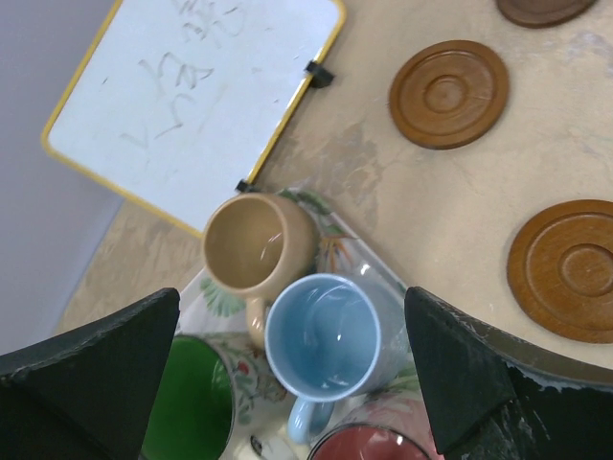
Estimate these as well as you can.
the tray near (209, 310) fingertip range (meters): 0.296
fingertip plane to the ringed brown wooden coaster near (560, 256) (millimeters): 100
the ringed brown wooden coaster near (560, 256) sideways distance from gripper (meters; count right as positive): +0.206
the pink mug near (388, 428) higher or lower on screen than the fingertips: lower
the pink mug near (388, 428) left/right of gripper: right
